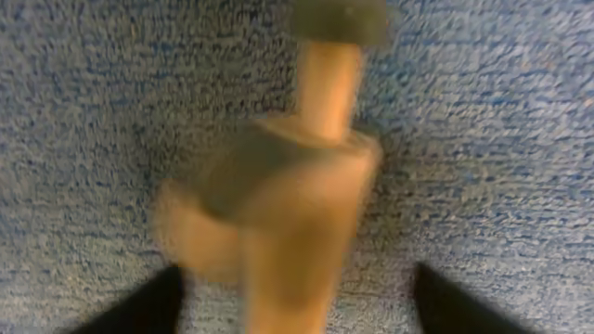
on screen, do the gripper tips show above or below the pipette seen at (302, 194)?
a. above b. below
b. below
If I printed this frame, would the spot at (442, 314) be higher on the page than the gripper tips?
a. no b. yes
a. no
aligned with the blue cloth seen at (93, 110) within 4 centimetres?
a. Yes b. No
b. No
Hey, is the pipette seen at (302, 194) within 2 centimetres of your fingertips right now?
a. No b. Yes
a. No
